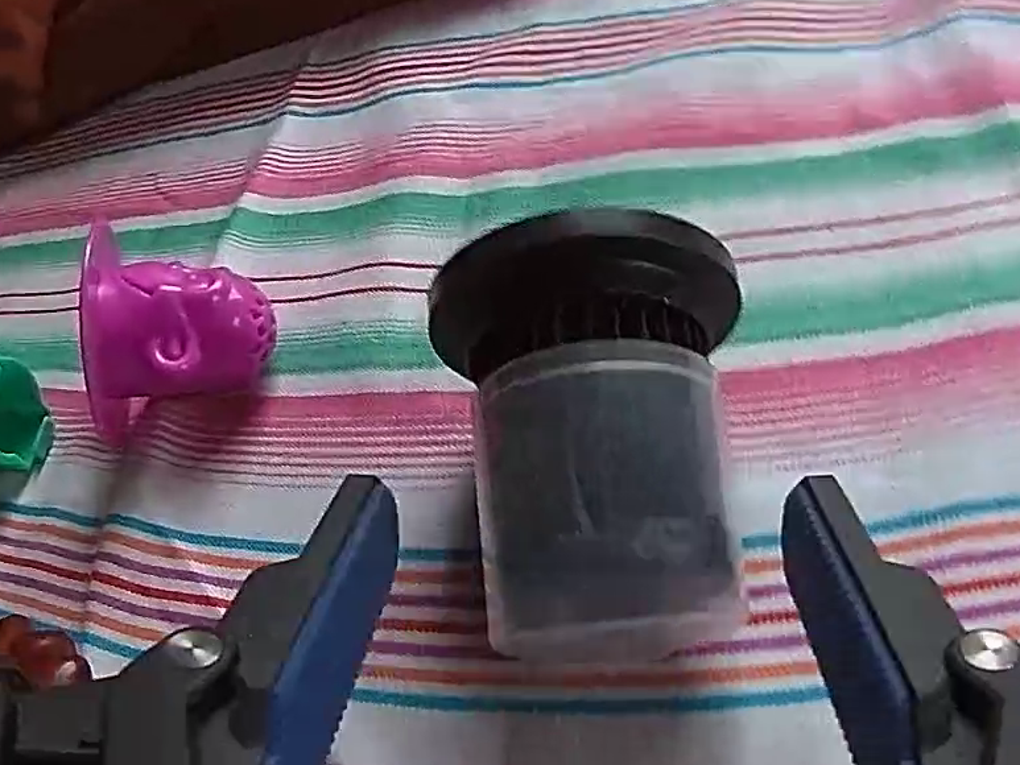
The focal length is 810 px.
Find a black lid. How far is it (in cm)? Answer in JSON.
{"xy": [589, 265], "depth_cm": 12.8}
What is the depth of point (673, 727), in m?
0.13
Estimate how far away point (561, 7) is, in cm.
27.8
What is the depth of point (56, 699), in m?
0.06
